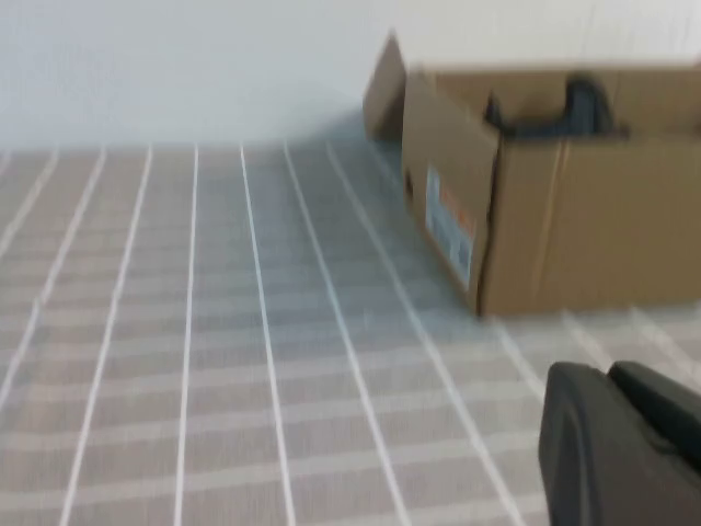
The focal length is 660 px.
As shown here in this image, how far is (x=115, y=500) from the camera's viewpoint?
0.985ft

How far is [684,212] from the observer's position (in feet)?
1.316

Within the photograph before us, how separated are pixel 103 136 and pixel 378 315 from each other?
1.435ft

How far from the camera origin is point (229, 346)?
40.4 centimetres

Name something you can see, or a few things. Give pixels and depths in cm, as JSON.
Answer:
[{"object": "small label", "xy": [450, 218], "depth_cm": 45.8}]

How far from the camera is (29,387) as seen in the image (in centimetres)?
37.1

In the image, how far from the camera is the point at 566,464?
8.1cm

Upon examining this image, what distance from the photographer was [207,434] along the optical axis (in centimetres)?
33.7

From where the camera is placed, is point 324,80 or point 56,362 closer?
point 56,362

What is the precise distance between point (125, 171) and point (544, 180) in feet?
1.458

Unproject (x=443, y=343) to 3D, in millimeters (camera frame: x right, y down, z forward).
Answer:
(59, 40, 407)

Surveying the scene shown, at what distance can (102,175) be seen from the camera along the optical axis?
2.157 ft

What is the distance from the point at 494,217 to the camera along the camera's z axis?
388 mm

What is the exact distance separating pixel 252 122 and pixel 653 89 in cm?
40.1

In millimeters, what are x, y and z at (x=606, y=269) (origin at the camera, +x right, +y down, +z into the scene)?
(161, -6, 416)

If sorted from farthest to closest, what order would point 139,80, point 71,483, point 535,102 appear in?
point 139,80 → point 535,102 → point 71,483

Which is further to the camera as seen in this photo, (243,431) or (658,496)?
(243,431)

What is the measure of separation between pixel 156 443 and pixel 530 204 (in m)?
0.241
